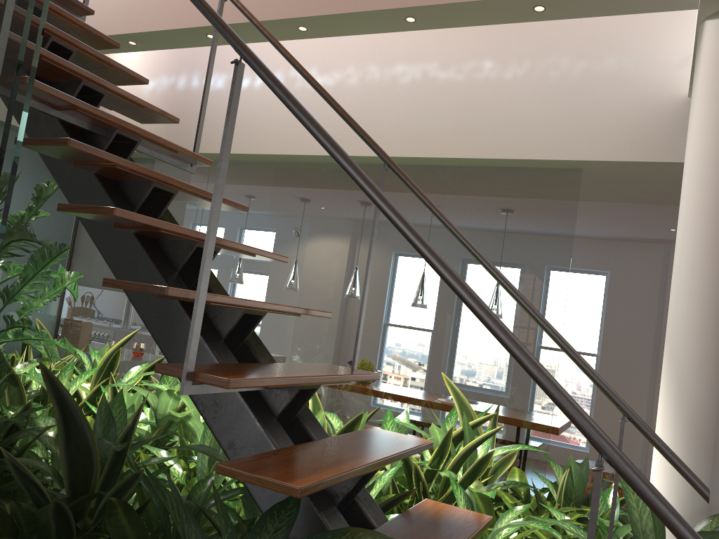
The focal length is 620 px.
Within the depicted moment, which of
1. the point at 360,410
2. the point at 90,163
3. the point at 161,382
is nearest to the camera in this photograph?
the point at 90,163

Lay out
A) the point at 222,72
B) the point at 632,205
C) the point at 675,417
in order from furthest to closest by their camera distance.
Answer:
the point at 632,205 → the point at 222,72 → the point at 675,417

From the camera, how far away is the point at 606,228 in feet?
19.2

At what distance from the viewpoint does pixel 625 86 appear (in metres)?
3.00

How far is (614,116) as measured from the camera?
3.00 metres

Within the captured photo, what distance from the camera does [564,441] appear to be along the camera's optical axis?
24.3 ft

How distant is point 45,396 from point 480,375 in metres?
2.16

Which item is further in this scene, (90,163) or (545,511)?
(545,511)

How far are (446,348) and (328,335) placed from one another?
72 cm

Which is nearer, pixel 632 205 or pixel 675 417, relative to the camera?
pixel 675 417

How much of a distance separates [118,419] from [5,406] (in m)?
0.96

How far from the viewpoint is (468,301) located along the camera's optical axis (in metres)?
1.04

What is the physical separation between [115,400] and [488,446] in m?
1.53

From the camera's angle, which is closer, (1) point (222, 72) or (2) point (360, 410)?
(2) point (360, 410)

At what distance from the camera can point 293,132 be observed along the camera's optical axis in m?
3.79

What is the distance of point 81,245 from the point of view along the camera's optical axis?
15.3 ft

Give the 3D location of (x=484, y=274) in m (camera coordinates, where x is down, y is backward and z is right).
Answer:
(0.03, -3.32, 0.67)

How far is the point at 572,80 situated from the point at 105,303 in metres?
3.40

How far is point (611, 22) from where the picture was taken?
3.07 m

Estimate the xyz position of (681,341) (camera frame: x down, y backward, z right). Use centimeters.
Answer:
(24, -207, 107)

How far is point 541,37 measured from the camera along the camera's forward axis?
127 inches

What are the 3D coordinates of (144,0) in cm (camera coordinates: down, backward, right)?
(-147, -340, -117)

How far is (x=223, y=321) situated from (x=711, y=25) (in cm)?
194
